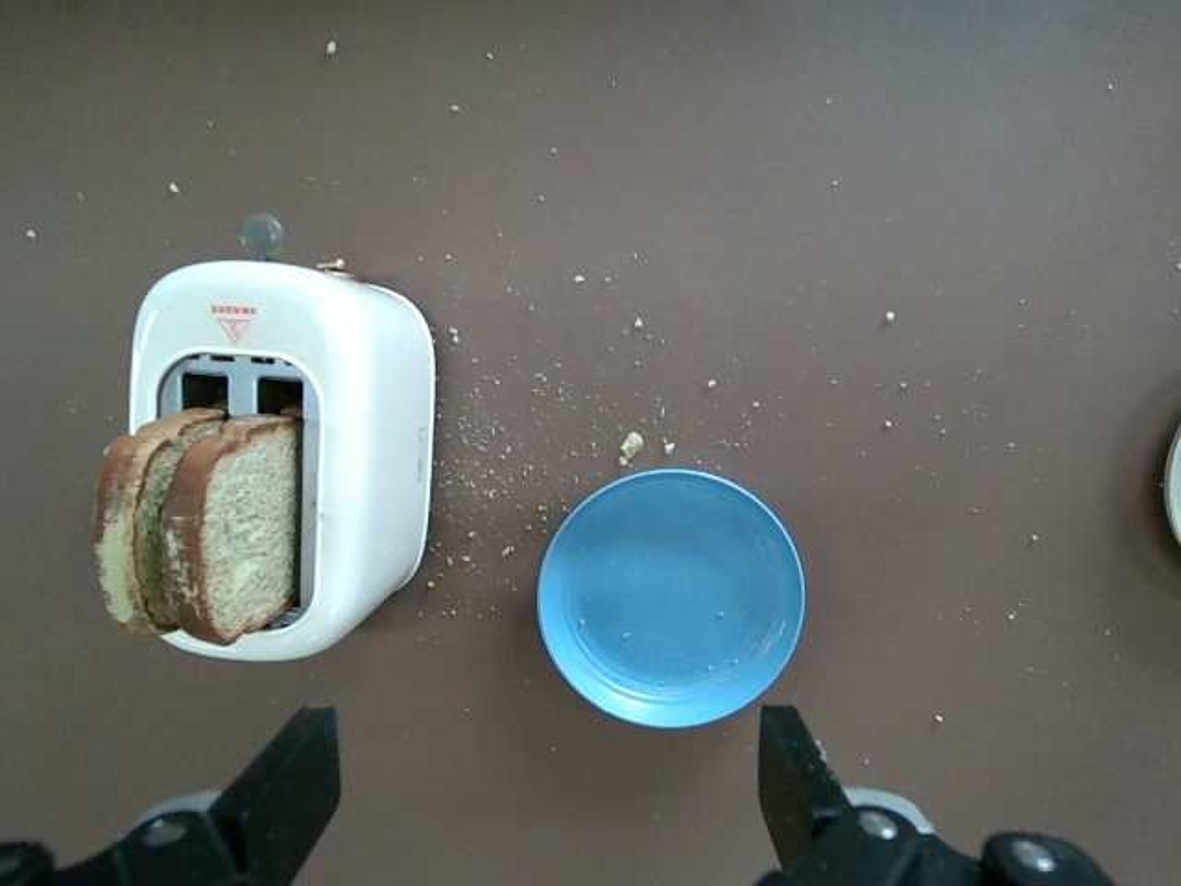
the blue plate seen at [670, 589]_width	19.5 centimetres
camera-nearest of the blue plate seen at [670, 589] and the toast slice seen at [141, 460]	the toast slice
